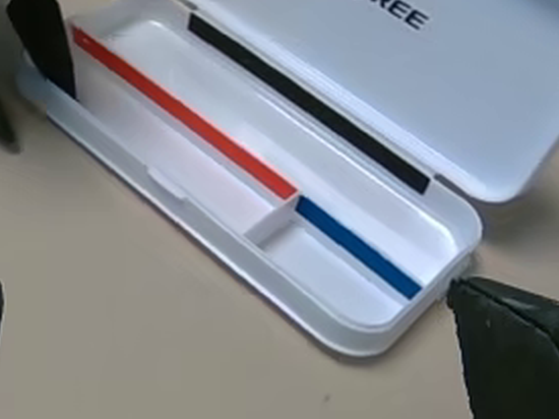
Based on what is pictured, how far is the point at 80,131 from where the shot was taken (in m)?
0.316

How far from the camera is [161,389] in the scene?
0.834ft

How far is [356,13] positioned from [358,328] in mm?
133

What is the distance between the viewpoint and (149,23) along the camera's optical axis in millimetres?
384

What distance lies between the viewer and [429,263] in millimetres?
317

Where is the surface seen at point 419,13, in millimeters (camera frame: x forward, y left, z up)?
(323, -52, 75)

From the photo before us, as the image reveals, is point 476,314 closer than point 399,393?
Yes

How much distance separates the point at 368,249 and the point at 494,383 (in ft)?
0.657

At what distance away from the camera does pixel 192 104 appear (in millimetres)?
346

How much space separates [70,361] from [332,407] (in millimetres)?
88

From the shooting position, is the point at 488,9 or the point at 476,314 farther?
the point at 488,9

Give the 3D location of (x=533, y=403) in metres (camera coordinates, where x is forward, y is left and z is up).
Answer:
(0.102, -0.031, -0.024)

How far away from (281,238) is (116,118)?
0.087m

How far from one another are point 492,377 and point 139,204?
0.692 ft

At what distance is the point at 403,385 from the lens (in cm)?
28.0

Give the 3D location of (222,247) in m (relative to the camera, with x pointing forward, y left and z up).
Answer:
(0.296, 0.022, -0.014)

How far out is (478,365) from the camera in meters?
0.118

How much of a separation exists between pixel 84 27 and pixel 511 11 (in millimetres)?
179

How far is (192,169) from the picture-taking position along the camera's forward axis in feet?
1.050

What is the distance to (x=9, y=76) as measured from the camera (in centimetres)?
34.0
